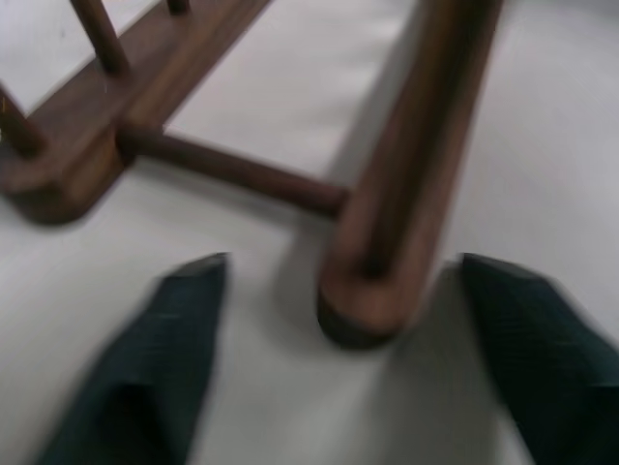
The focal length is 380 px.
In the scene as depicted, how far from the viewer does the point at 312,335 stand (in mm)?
94

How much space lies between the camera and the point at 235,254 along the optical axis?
0.11 metres

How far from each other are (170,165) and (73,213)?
31 mm

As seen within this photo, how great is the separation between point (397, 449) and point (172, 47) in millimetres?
149

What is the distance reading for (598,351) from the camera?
62 millimetres

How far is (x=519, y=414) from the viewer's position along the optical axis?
0.239ft

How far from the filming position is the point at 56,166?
0.11 m

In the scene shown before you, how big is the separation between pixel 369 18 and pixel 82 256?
0.15 metres

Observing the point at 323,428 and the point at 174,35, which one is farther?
the point at 174,35

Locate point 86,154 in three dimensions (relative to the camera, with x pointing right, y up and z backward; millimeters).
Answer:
(-67, 24, -112)

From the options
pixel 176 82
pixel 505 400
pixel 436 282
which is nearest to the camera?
pixel 505 400

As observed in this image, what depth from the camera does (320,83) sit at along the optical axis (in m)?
0.15

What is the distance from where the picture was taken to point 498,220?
0.11 meters

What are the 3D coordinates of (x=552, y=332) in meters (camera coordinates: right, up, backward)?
(0.042, -0.017, -0.066)

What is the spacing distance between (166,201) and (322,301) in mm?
62

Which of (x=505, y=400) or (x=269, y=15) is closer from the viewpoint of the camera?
(x=505, y=400)

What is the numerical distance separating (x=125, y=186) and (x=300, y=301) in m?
0.07

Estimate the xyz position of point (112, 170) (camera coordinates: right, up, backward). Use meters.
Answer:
(-0.063, 0.021, -0.121)

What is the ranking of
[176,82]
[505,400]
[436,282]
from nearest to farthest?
[505,400] < [436,282] < [176,82]

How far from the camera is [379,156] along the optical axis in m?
0.10

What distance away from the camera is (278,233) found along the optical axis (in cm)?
11.0

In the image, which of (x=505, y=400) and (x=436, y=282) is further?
(x=436, y=282)

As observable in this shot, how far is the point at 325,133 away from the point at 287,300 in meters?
0.06
